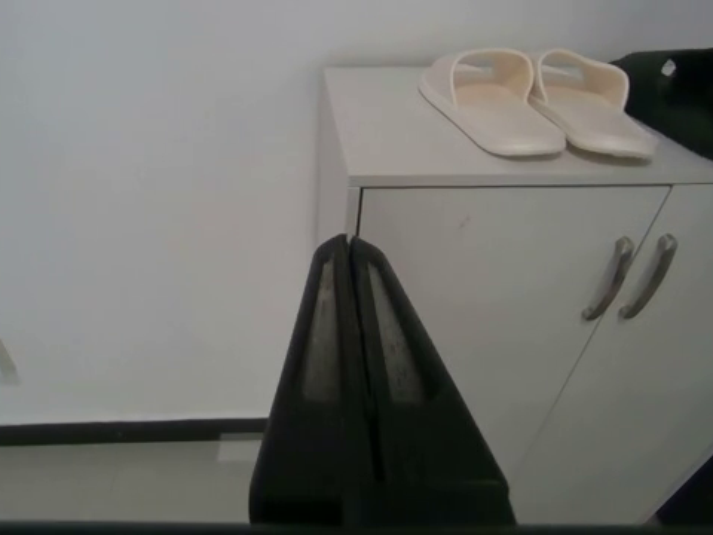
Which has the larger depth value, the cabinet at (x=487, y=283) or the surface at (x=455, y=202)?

cabinet at (x=487, y=283)

